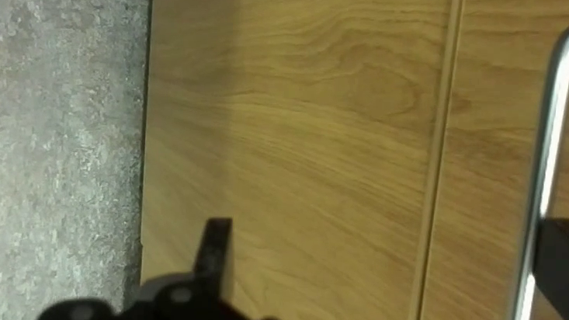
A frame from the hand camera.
In this photo, of the point at (181,267) and the point at (2,133), the more distant one is the point at (2,133).
The depth of the point at (301,265) is 363 millimeters.
Of the point at (501,290) and the point at (405,276), the one with the larger depth is the point at (405,276).
Comparing how far the point at (147,141) and the point at (495,10) are from the camera, the nearer is the point at (495,10).
The estimated distance from the point at (181,267) to the point at (301,265) is 280 millimeters.
